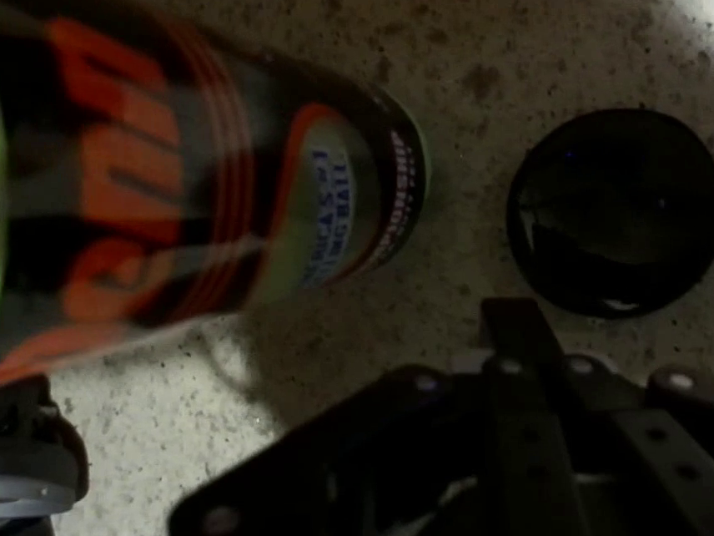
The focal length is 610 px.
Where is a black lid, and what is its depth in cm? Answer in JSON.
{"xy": [615, 207], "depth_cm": 22.0}
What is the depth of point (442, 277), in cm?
26.1
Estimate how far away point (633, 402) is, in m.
0.111
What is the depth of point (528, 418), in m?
0.101
